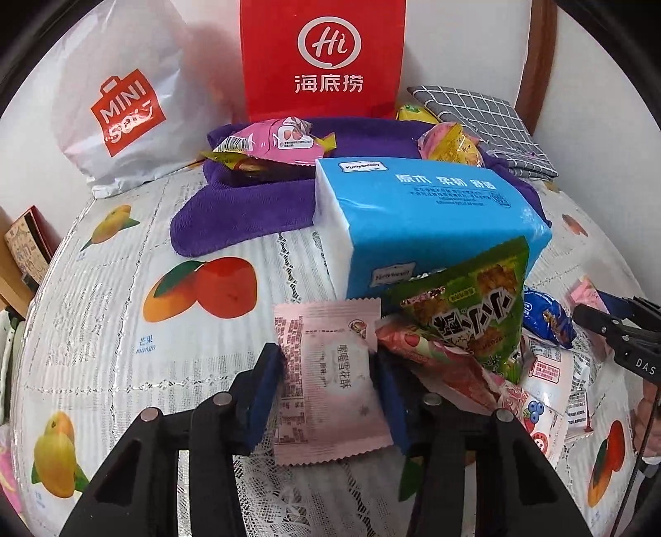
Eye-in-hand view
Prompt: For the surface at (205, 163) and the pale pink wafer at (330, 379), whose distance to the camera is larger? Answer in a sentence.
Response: Checking the surface at (205, 163) against the pale pink wafer at (330, 379), the farther from the camera turns out to be the surface at (205, 163).

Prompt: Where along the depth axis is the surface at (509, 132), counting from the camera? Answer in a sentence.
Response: The depth of the surface at (509, 132) is 0.368 m.

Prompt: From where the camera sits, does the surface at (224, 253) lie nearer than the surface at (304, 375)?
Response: No

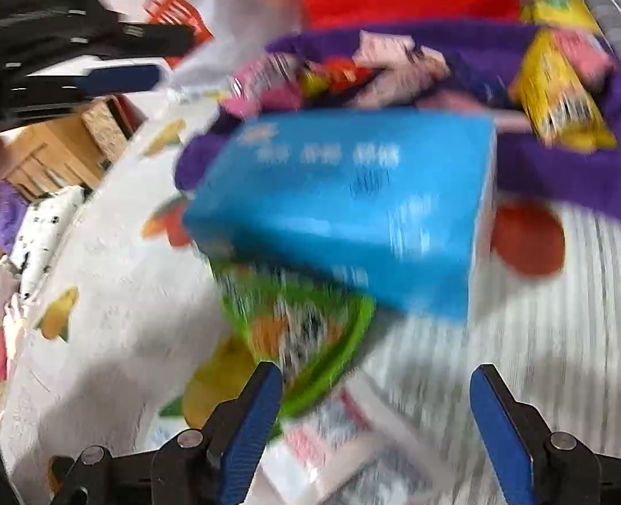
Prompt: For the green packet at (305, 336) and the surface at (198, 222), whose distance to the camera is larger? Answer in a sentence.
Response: Checking the green packet at (305, 336) against the surface at (198, 222), the farther from the camera turns out to be the surface at (198, 222).

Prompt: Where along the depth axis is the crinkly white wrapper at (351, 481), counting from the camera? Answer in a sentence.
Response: The depth of the crinkly white wrapper at (351, 481) is 0.114 m.

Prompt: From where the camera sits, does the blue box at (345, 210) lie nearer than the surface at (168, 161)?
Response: Yes

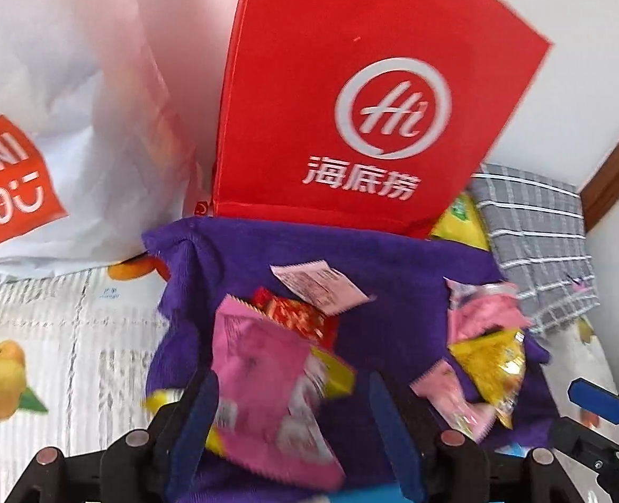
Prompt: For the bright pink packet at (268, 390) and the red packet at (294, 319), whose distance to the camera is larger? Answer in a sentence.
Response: Checking the bright pink packet at (268, 390) against the red packet at (294, 319), the farther from the camera turns out to be the red packet.

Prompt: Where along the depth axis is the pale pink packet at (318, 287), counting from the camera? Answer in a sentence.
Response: The depth of the pale pink packet at (318, 287) is 0.249 m.

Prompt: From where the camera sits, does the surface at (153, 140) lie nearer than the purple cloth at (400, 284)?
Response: Yes

